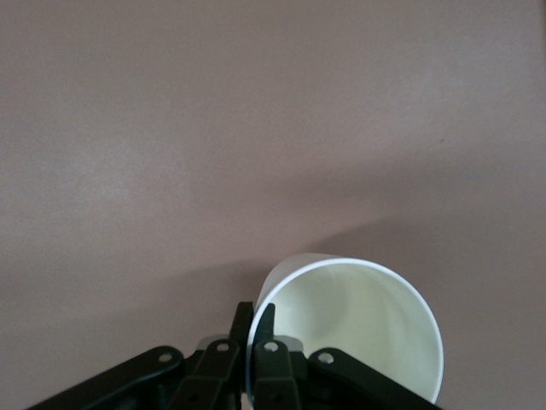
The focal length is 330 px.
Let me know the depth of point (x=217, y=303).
25.8cm from the camera.
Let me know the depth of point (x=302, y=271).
13.3cm from the camera.
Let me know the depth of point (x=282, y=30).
24.5cm from the camera.
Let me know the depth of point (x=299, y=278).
21.3cm from the camera.
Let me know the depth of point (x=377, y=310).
18.0cm from the camera.
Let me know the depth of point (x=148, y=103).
24.2cm from the camera.
